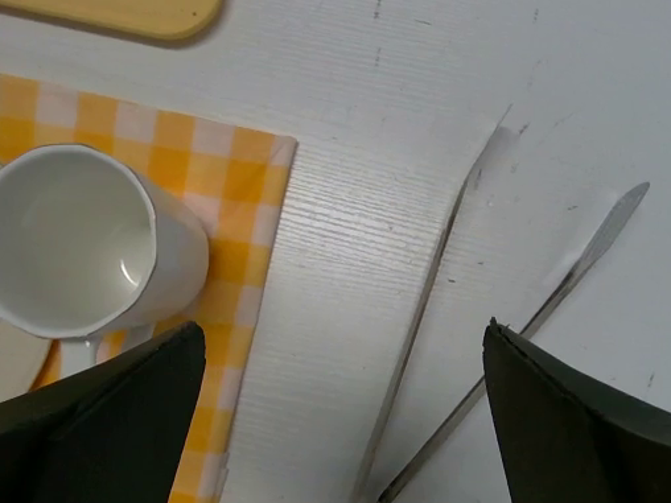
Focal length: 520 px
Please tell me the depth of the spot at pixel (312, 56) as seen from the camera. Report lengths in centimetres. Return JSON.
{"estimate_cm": 35.0}
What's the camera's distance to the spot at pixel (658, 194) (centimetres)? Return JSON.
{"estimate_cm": 32.7}
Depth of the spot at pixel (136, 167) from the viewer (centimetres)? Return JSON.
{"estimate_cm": 34.1}
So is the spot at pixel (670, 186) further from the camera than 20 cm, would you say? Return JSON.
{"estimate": true}
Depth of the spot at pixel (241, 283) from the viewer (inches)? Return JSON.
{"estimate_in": 13.0}
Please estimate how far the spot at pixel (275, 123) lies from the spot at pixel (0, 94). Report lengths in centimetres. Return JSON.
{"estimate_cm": 17.5}
